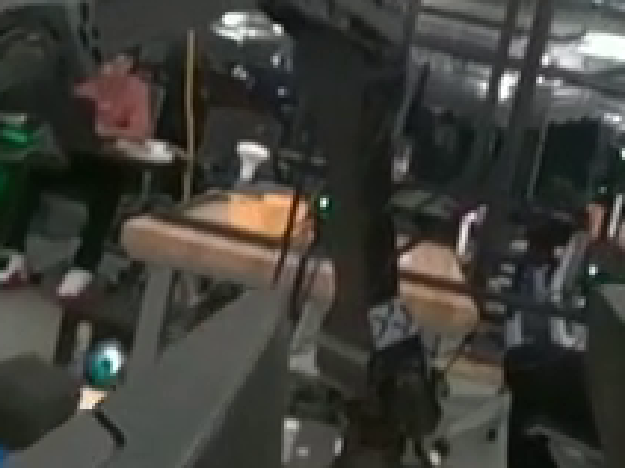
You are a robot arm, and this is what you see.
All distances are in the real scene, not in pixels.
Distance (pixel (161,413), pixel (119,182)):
408.6 cm.
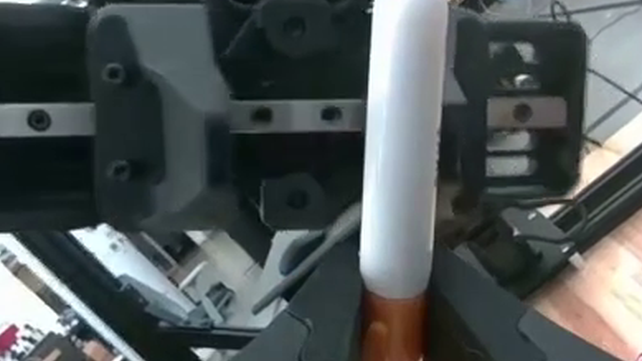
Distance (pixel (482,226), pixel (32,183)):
48.4 cm.
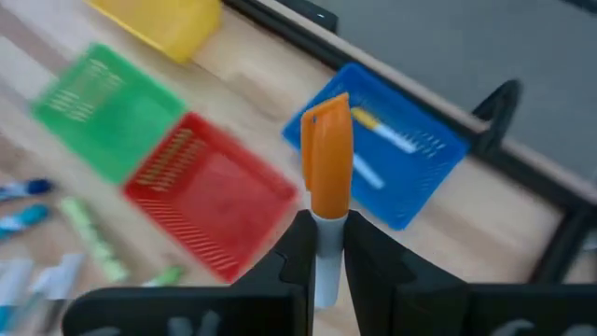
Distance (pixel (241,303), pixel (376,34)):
154.1 cm.
